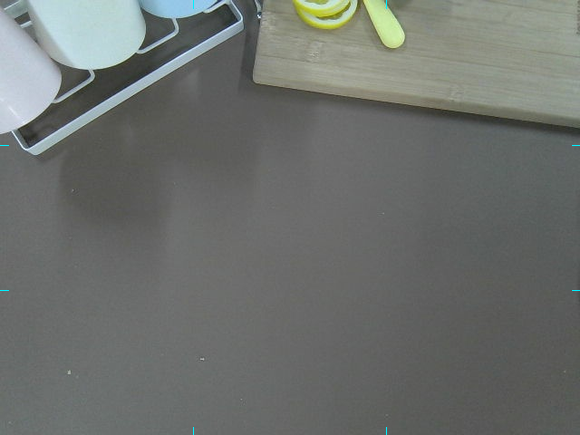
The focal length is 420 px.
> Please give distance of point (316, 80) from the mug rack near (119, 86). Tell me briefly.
Straight line: 0.181 m.
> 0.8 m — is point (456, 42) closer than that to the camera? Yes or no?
yes
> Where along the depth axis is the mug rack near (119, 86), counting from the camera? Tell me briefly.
0.386 m from the camera.
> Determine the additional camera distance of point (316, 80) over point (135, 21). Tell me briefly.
Around 0.081 m, I think.
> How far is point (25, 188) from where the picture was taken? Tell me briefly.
Close to 0.370 m.
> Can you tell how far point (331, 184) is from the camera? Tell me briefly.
Estimated at 0.384 m.
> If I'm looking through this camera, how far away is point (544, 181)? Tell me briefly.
Point (544, 181) sits about 0.394 m away.
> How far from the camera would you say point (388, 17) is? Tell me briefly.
Depth: 0.386 m.
